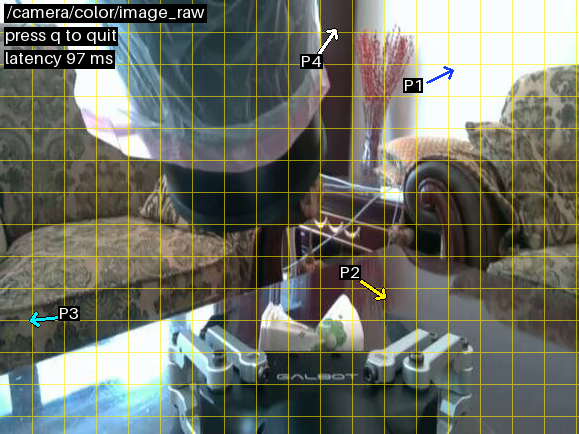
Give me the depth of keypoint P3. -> 22.1 inches
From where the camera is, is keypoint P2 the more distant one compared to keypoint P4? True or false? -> false
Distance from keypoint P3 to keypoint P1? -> 83.7 inches
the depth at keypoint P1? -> 71.4 inches
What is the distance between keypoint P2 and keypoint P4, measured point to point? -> 84.2 inches
